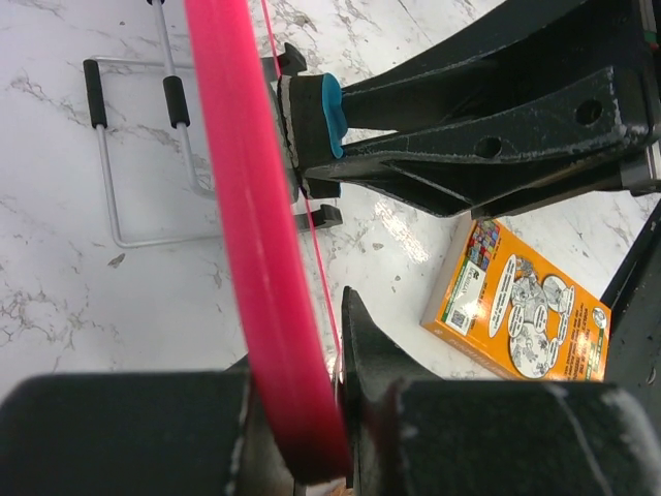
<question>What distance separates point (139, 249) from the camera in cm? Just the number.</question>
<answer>28.8</answer>
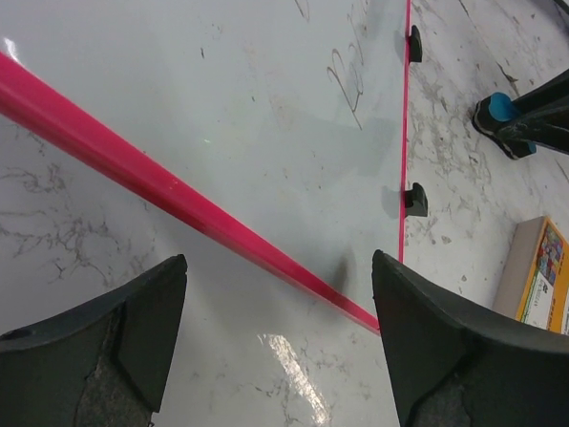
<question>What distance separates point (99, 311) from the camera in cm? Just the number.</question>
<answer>8.7</answer>
